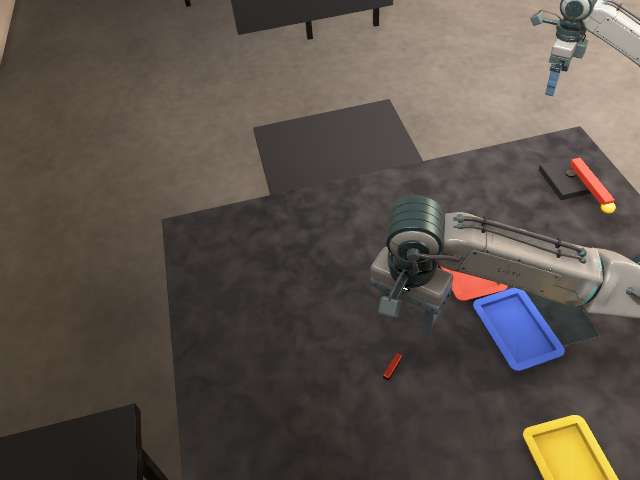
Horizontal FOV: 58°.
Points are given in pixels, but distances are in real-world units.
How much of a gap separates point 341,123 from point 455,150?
77.8 centimetres

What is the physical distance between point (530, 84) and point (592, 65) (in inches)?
13.77

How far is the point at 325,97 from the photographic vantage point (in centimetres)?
280.8

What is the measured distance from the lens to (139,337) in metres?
1.994

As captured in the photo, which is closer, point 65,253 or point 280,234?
point 280,234

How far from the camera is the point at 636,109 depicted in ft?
8.463

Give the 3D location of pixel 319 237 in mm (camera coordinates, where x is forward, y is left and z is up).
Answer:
(1200, 1, 5)

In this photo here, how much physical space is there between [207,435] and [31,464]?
1.819 feet

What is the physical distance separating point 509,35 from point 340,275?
242.9 centimetres

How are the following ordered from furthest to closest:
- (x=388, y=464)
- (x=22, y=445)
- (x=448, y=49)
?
(x=448, y=49) > (x=22, y=445) > (x=388, y=464)

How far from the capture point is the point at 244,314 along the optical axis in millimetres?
1089

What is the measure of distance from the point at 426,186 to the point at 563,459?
0.618 meters

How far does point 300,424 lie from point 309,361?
0.115 metres

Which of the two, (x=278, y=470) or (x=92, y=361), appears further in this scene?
(x=92, y=361)

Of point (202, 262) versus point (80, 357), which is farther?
point (80, 357)

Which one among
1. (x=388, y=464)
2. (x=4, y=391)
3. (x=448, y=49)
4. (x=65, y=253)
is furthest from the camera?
(x=448, y=49)

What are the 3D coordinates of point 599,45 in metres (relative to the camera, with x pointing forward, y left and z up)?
(2.921, -1.421, 0.989)

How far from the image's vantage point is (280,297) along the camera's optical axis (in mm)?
1108

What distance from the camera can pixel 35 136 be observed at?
277.8cm

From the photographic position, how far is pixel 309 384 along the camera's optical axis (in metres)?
0.987

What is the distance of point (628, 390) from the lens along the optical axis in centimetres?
93.8

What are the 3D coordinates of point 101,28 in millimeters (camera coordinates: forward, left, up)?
(3411, 1297, 1256)

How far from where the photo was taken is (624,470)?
859 mm
